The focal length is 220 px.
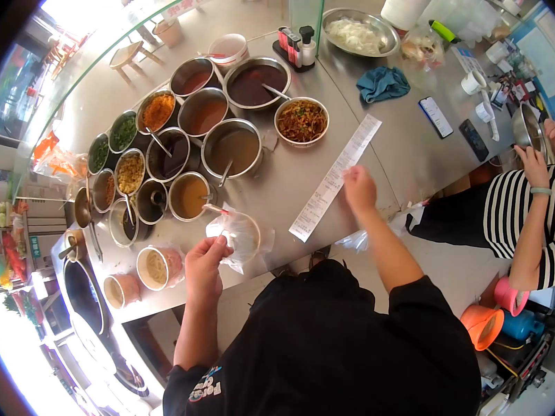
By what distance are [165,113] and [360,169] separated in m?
0.629

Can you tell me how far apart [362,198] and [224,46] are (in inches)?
24.31

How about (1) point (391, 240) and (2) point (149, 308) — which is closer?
(1) point (391, 240)

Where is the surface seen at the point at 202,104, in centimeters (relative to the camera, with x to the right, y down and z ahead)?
(-23.7, -31.8, 58.1)

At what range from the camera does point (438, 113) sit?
21.09 inches

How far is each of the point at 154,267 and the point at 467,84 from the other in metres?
1.353

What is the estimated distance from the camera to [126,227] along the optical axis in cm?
60.0

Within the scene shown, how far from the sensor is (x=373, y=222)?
418 mm

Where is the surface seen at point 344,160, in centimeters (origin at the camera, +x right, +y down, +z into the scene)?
(18.6, -13.4, 57.3)

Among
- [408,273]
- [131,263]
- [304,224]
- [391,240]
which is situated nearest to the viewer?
[408,273]

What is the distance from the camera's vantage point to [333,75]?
2.234 feet

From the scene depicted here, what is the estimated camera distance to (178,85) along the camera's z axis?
0.575 metres

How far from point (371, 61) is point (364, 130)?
1.254 feet

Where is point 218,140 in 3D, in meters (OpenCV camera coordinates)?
(-0.162, -0.183, 0.550)

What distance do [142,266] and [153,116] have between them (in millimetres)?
479

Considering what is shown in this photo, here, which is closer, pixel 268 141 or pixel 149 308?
pixel 268 141

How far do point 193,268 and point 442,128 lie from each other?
32.30 inches

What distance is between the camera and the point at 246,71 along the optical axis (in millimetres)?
602

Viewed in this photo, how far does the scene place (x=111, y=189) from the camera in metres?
0.634

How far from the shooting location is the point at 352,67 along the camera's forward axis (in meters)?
0.670

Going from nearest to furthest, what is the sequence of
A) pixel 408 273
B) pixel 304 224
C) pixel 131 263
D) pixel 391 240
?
pixel 408 273
pixel 391 240
pixel 304 224
pixel 131 263

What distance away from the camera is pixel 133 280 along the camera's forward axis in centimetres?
60.4

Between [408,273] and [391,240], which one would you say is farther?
[391,240]
